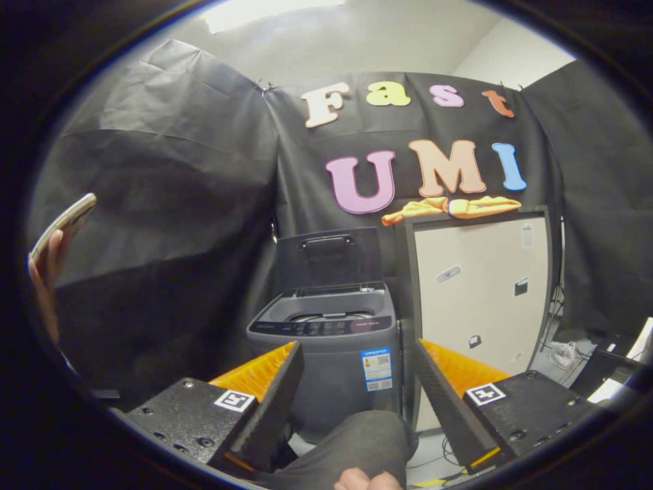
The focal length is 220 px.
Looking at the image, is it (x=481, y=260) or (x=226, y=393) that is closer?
(x=226, y=393)

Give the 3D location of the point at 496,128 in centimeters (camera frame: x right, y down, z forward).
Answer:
(85.1, -73.3, 75.3)

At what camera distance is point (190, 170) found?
0.514 meters

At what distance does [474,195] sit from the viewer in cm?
81.2

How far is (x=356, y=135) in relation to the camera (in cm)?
92.0

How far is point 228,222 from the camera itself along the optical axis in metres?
0.694

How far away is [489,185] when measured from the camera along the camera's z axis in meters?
0.793

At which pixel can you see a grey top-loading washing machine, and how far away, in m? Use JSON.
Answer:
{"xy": [334, 347], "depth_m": 0.430}

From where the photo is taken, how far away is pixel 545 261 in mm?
316

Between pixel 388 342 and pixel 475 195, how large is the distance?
0.826 metres

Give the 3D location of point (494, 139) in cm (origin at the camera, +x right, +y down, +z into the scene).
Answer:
(81.1, -64.0, 76.4)

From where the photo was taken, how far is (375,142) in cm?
90.2

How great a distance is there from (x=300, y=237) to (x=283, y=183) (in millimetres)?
388

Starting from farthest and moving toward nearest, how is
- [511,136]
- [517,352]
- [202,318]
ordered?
[511,136] → [202,318] → [517,352]

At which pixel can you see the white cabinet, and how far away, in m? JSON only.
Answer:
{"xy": [481, 286], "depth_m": 0.348}

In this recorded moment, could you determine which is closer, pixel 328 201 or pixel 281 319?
pixel 281 319

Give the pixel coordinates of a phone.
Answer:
(62, 225)

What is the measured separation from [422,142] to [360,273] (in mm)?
731

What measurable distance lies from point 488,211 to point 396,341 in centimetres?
36.4

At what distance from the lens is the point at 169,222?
46.0 cm
